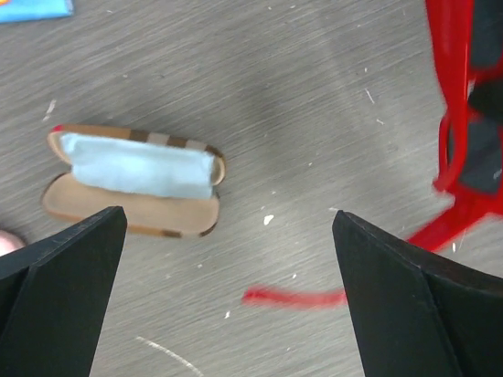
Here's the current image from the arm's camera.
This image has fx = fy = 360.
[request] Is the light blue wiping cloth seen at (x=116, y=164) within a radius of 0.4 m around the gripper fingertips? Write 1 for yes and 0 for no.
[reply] 1
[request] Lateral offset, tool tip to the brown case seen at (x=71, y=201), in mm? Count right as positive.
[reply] -146
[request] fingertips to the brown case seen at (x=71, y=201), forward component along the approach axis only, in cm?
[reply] 10.5
